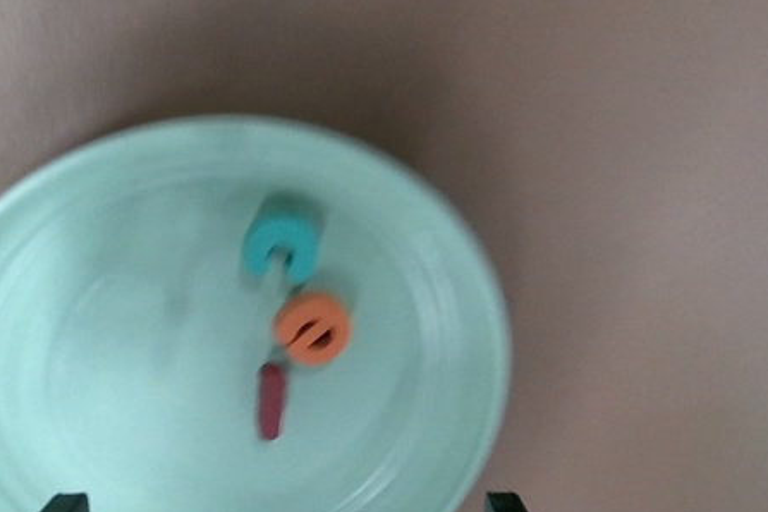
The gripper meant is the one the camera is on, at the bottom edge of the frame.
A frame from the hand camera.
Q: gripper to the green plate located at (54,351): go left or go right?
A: left
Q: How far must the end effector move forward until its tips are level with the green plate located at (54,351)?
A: 5.9 centimeters
